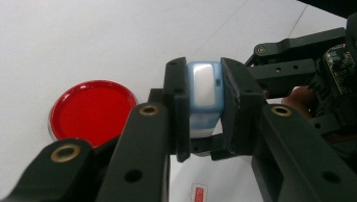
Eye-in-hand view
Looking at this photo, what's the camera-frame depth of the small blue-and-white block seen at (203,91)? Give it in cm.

10.2 cm.

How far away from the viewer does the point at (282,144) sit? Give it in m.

0.062 m.

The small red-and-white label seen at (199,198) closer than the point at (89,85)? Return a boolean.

True

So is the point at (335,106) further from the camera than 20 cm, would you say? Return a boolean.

False

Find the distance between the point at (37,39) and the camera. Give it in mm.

277 mm.

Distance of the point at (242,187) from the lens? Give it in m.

0.197 m.

